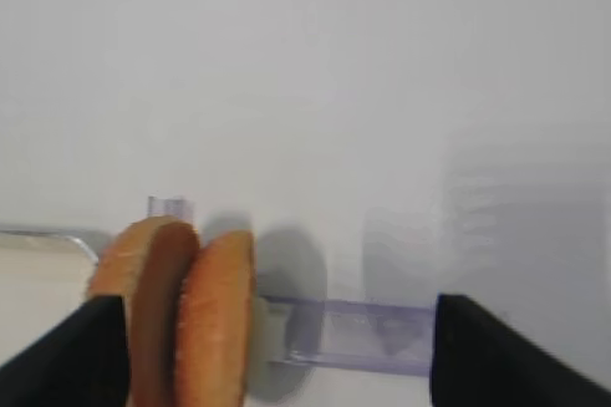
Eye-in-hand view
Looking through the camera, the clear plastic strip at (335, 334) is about 311 millimeters away.
